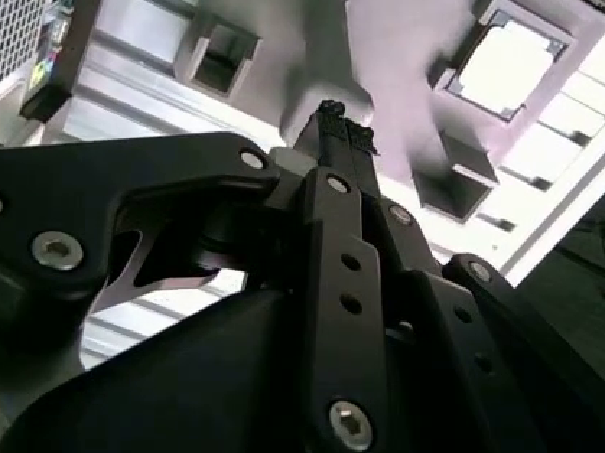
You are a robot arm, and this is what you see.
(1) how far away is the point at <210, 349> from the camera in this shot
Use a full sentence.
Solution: The z-distance from the camera to the point at <210, 349> is 7.4 centimetres.
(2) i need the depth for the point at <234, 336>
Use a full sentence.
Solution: Seen from the camera, the point at <234, 336> lies at a depth of 7.8 centimetres.
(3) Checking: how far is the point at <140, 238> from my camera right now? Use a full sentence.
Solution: Measured from the camera, the point at <140, 238> is 9.9 centimetres away.
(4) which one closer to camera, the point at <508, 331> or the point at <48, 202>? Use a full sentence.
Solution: Of the point at <508, 331> and the point at <48, 202>, the lower depth value goes to the point at <48, 202>.
